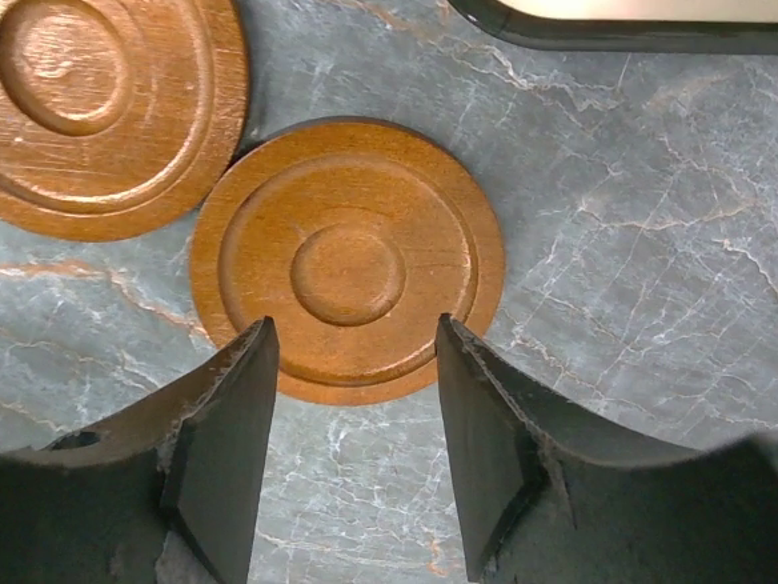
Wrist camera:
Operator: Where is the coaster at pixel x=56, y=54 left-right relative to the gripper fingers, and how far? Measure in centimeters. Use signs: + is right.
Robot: -8.9
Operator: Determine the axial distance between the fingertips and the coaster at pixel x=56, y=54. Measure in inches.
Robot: 2.9
